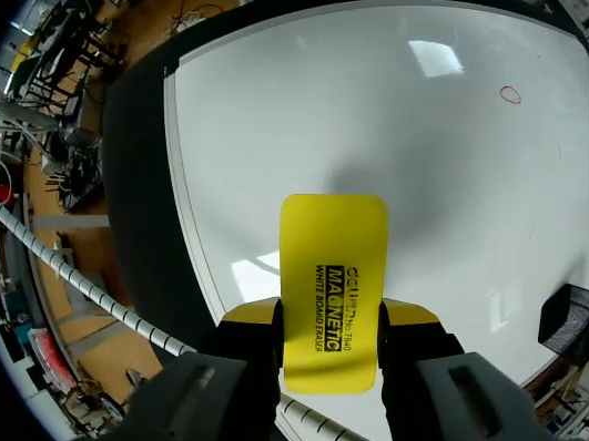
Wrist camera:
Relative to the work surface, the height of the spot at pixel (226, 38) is 0.0 centimeters.
